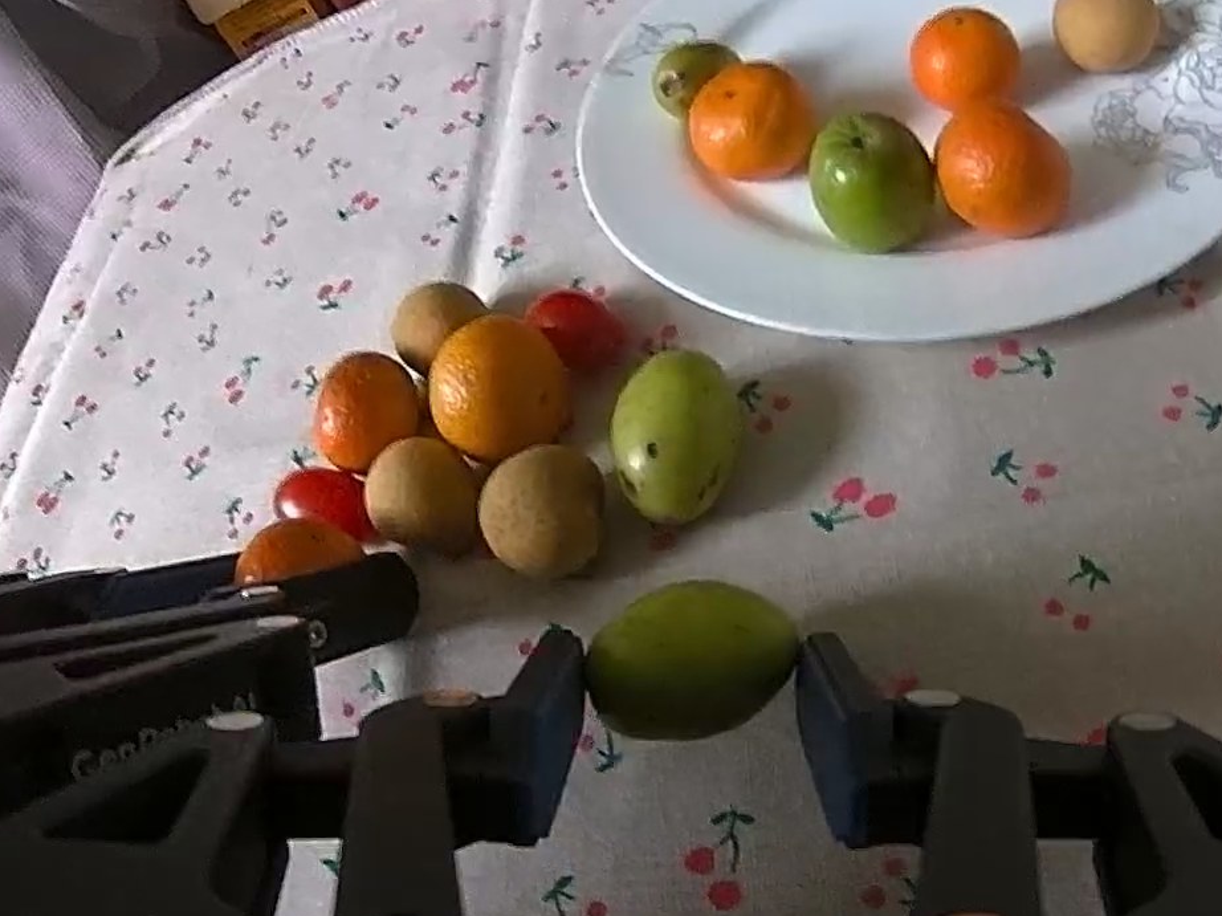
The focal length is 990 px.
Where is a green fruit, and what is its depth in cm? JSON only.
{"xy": [693, 660], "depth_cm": 13.4}
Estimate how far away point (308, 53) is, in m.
0.417
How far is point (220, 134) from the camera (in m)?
0.407
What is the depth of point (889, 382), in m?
0.212
